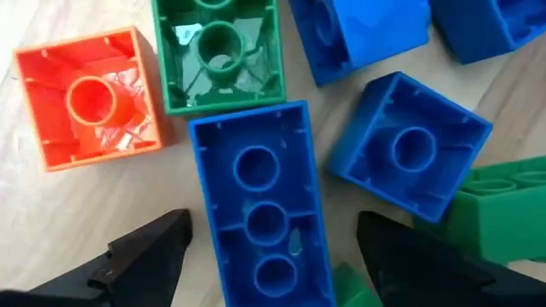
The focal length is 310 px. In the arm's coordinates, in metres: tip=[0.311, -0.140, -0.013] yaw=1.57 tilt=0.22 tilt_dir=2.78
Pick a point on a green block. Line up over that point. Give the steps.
Green block: pixel (216, 53)
Going straight down, the gripper lands at: (271, 229)
Offset right in the image ≈ -0.019 m
Offset up in the image ≈ 0.057 m
Image right, in the arm's axes = (cos(yaw), sin(yaw)) = (cos(1.57), sin(1.57)) = (0.001, 1.000)
Image up, in the arm's axes = (-sin(yaw), cos(yaw)) = (-1.000, 0.001)
Move = offset right × image right + offset up × image up = -0.019 × (0.001, 1.000) + 0.057 × (-1.000, 0.001) = (-0.057, -0.019) m
Goal = tip + move = (0.311, -0.140) + (-0.057, -0.019) = (0.254, -0.159) m
Length of the move = √((-0.057)² + (-0.019)²) = 0.060 m
Lined up to begin with (within 0.02 m)? 0.060 ≥ 0.02, so no
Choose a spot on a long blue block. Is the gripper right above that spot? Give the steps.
Long blue block: pixel (263, 221)
Going straight down, the gripper lands at: (271, 229)
Offset right in the image ≈ -0.007 m
Offset up in the image ≈ 0.010 m
Image right, in the arm's axes = (cos(yaw), sin(yaw)) = (cos(1.57), sin(1.57)) = (0.001, 1.000)
Image up, in the arm's axes = (-sin(yaw), cos(yaw)) = (-1.000, 0.001)
Move = offset right × image right + offset up × image up = -0.007 × (0.001, 1.000) + 0.010 × (-1.000, 0.001) = (-0.010, -0.007) m
Goal = tip + move = (0.311, -0.140) + (-0.010, -0.007) = (0.301, -0.147) m
Length of the move = √((-0.010)² + (-0.007)²) = 0.012 m
Lined up (within 0.02 m)? 0.012 < 0.02, so yes
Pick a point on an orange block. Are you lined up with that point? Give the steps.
Orange block: pixel (87, 96)
Going straight down, the gripper lands at: (271, 229)
Offset right in the image ≈ -0.054 m
Offset up in the image ≈ 0.043 m
Image right, in the arm's axes = (cos(yaw), sin(yaw)) = (cos(1.57), sin(1.57)) = (0.001, 1.000)
Image up, in the arm's axes = (-sin(yaw), cos(yaw)) = (-1.000, 0.001)
Move = offset right × image right + offset up × image up = -0.054 × (0.001, 1.000) + 0.043 × (-1.000, 0.001) = (-0.043, -0.054) m
Goal = tip + move = (0.311, -0.140) + (-0.043, -0.054) = (0.268, -0.194) m
Length of the move = √((-0.043)² + (-0.054)²) = 0.069 m
Lined up (within 0.02 m)? 0.069 ≥ 0.02, so no
